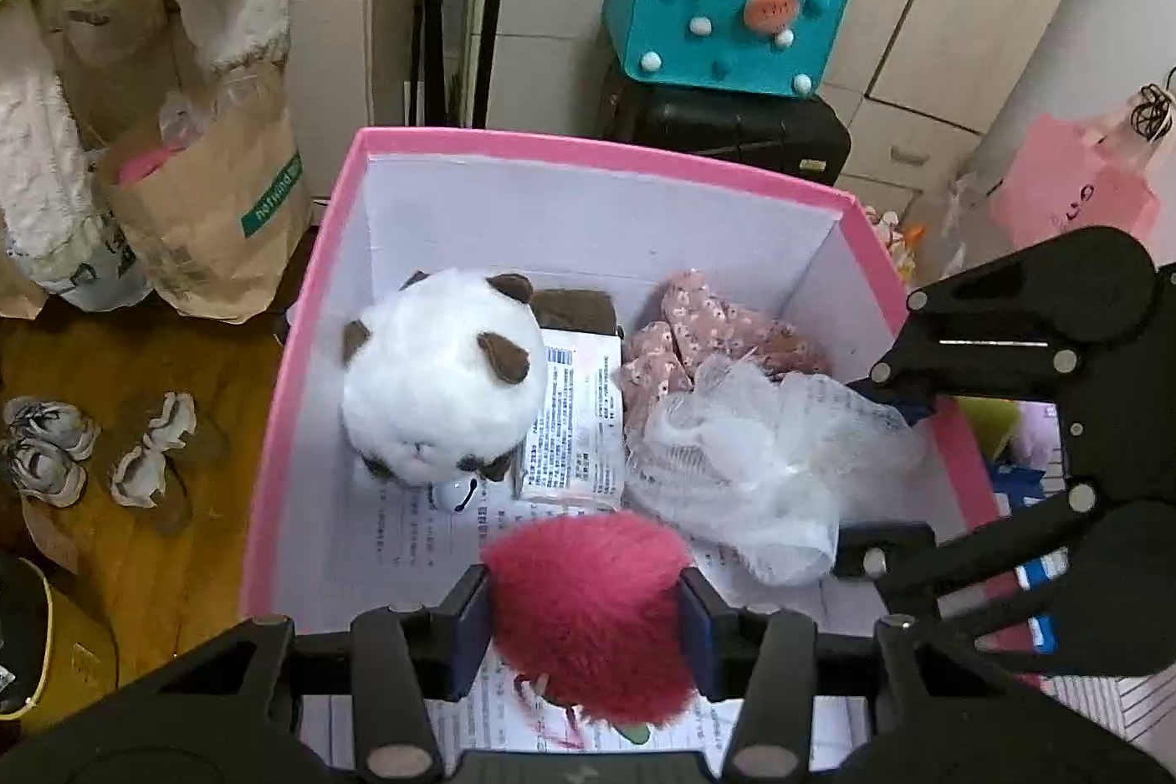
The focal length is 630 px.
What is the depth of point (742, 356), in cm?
24.6
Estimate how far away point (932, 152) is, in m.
1.011
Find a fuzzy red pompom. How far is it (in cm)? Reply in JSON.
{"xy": [582, 589], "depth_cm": 14.3}
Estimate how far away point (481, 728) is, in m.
0.195
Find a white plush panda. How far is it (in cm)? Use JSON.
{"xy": [443, 362], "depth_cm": 18.9}
